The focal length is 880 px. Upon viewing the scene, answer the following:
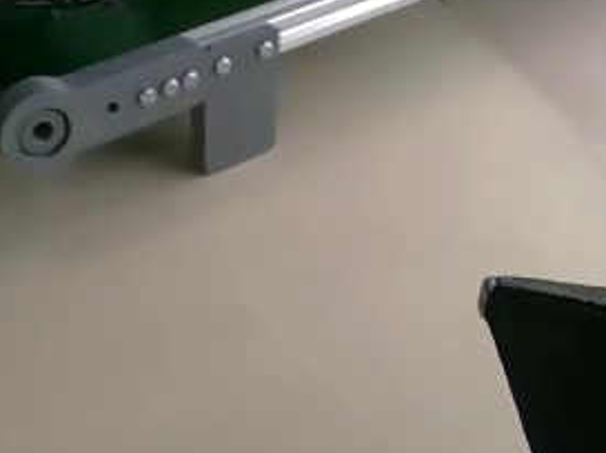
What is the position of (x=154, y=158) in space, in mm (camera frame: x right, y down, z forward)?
(-68, -31, 401)

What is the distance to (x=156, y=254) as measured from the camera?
35.4cm

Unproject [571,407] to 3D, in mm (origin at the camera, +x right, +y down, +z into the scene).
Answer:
(26, 18, 91)

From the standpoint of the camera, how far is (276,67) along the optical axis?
0.396 metres

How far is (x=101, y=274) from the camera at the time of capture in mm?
341

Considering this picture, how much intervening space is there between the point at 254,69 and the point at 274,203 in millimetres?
59

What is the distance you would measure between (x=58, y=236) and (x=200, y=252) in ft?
0.195

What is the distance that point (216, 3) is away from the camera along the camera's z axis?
0.388m

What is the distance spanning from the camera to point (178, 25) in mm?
370

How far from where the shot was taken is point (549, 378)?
0.096m

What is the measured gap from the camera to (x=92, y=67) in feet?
1.084

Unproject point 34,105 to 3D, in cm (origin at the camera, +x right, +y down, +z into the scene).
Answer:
(-9.6, -4.4, 30.7)

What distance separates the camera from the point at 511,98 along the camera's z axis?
464 millimetres

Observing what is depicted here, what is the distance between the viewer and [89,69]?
0.329 m
